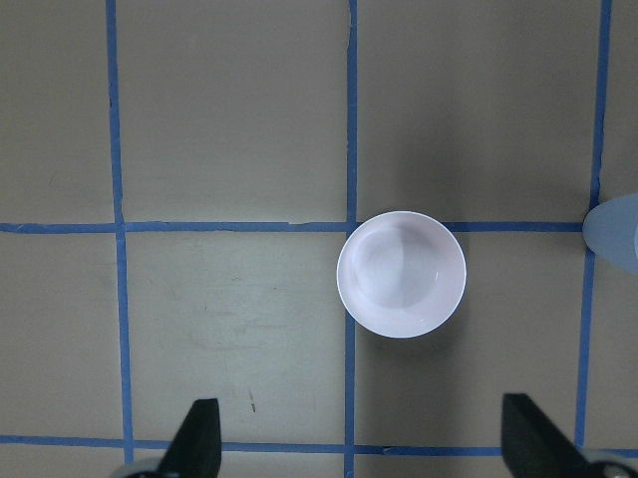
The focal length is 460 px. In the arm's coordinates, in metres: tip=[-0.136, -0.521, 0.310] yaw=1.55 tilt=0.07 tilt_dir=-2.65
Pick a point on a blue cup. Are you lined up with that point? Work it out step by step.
Blue cup: at (610, 226)
Going straight down, the gripper lands at: (347, 283)
Offset right in the picture ≈ 0.227 m
Offset up in the picture ≈ 0.054 m
Picture right, in the arm's axes = (cos(yaw), sin(yaw)) = (cos(1.55), sin(1.55)) = (0.021, 1.000)
Picture up, in the arm's axes = (-sin(yaw), cos(yaw)) = (-1.000, 0.021)
Move = offset right × picture right + offset up × picture up = 0.227 × (0.021, 1.000) + 0.054 × (-1.000, 0.021) = (-0.049, 0.228) m
Target = tip + move = (-0.136, -0.521) + (-0.049, 0.228) = (-0.185, -0.293) m
Length of the move = √((-0.049)² + 0.228²) = 0.233 m
Lined up (within 0.02 m)? 0.233 ≥ 0.02, so no
